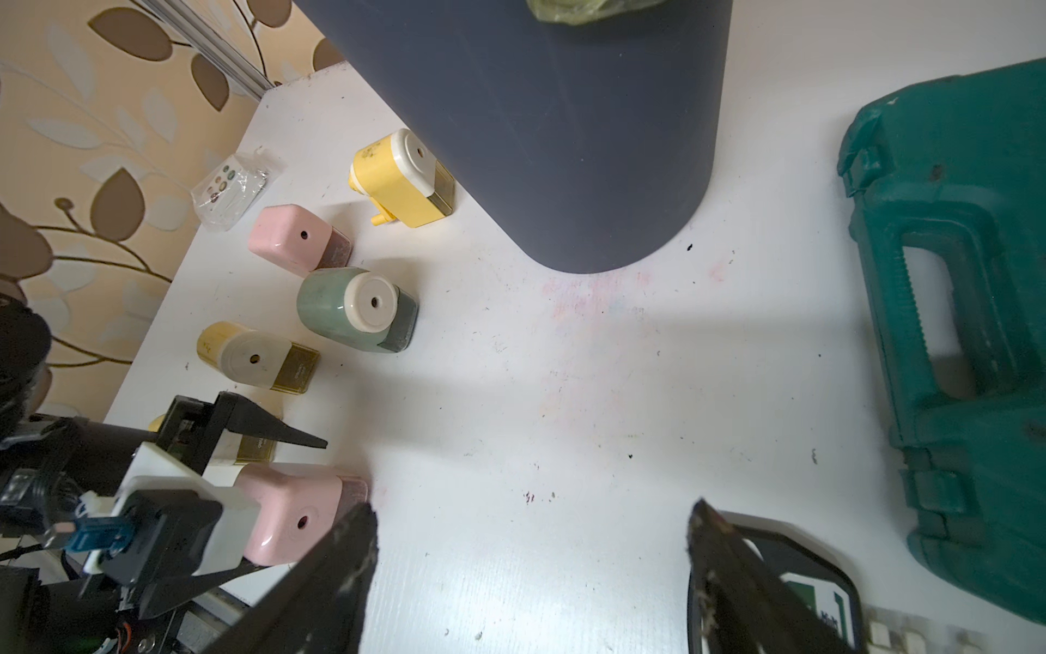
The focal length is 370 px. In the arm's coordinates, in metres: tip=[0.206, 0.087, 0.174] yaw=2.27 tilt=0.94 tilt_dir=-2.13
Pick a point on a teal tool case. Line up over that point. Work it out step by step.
Teal tool case: pixel (942, 153)
Spot straight below the gripper: (633, 508)
Gap right in the image: about 0.180 m
Gap up in the image: about 0.160 m
Image right, in the arm's axes = (cos(yaw), sin(yaw)) = (cos(2.27), sin(2.27)) = (-0.644, 0.765)
Image up, in the arm's axes = (-sin(yaw), cos(yaw)) = (-0.765, -0.644)
Move = gap right * image right + gap up * image up = 0.180 * (-0.644, 0.765) + 0.160 * (-0.765, -0.644) = (-0.238, 0.035) m
Target = tip + move = (0.206, 0.087) + (-0.238, 0.035) = (-0.032, 0.122) m
Length of the move = sqrt((-0.238)^2 + 0.035^2) = 0.241 m
Lined up before the move (within 0.02 m)? 0.241 >= 0.02, so no
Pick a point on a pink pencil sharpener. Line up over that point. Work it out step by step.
Pink pencil sharpener: pixel (296, 239)
Spot straight below the gripper: (633, 508)
Gap right in the image: about -0.319 m
Gap up in the image: about 0.237 m
Image right, in the arm's axes = (cos(yaw), sin(yaw)) = (cos(2.27), sin(2.27)) = (-0.644, 0.765)
Image up, in the arm's axes = (-sin(yaw), cos(yaw)) = (-0.765, -0.644)
Move = gap right * image right + gap up * image up = -0.319 * (-0.644, 0.765) + 0.237 * (-0.765, -0.644) = (0.024, -0.397) m
Target = tip + move = (0.206, 0.087) + (0.024, -0.397) = (0.230, -0.310) m
Length of the move = sqrt(0.024^2 + (-0.397)^2) = 0.398 m
Lined up before the move (within 0.02 m)? 0.398 >= 0.02, so no
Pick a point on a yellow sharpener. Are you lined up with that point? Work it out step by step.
Yellow sharpener: pixel (397, 173)
Spot straight below the gripper: (633, 508)
Gap right in the image: about -0.179 m
Gap up in the image: about 0.263 m
Image right, in the arm's axes = (cos(yaw), sin(yaw)) = (cos(2.27), sin(2.27)) = (-0.644, 0.765)
Image up, in the arm's axes = (-sin(yaw), cos(yaw)) = (-0.765, -0.644)
Move = gap right * image right + gap up * image up = -0.179 * (-0.644, 0.765) + 0.263 * (-0.765, -0.644) = (-0.086, -0.306) m
Target = tip + move = (0.206, 0.087) + (-0.086, -0.306) = (0.120, -0.219) m
Length of the move = sqrt((-0.086)^2 + (-0.306)^2) = 0.318 m
Lined up (within 0.02 m)? 0.318 >= 0.02, so no
